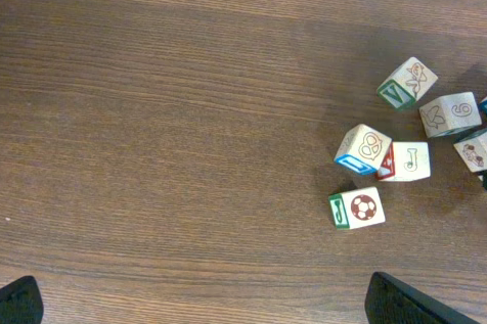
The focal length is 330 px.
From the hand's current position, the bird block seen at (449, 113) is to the right.
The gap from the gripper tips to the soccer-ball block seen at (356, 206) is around twenty-two centimetres.
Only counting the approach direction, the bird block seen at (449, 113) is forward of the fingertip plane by twenty-one centimetres.
